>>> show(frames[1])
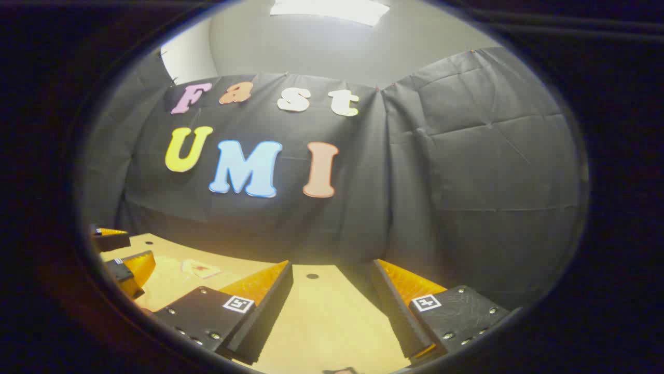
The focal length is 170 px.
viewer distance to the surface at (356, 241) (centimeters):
77.4
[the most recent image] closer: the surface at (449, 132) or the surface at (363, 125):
surface at (449, 132)
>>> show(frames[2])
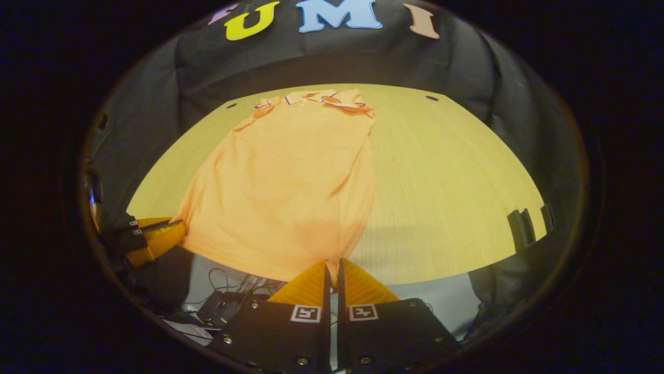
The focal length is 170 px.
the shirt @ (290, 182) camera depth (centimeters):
21.2
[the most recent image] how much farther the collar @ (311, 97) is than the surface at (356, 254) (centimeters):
27.9
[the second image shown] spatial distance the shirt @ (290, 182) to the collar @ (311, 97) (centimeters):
38.4
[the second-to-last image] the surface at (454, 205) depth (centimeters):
50.2
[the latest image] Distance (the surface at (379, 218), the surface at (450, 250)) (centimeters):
9.9
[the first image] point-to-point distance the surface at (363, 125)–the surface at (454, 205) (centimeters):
73.2
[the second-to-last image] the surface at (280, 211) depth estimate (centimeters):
73.9
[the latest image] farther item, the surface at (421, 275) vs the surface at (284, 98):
surface at (284, 98)
